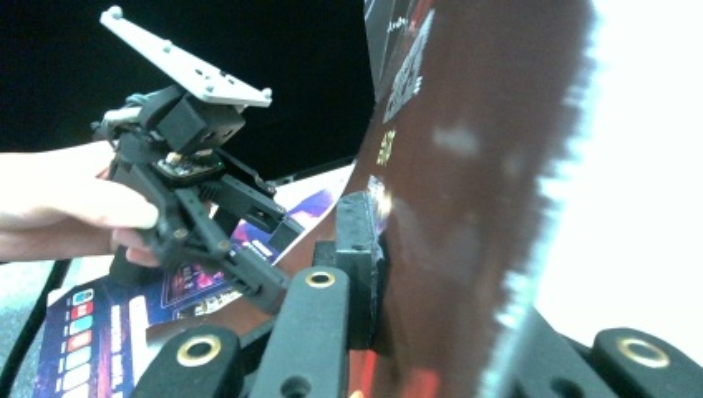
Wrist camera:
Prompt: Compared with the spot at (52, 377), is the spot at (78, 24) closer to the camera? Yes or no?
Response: no

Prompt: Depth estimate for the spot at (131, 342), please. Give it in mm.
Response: The camera is 236 mm from the spot at (131, 342).

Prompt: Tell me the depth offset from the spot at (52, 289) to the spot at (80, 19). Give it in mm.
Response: 593 mm farther.

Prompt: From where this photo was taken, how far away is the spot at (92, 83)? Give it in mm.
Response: Roughly 999 mm from the viewpoint.

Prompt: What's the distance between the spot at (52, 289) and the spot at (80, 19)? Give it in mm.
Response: Best guess: 908 mm.

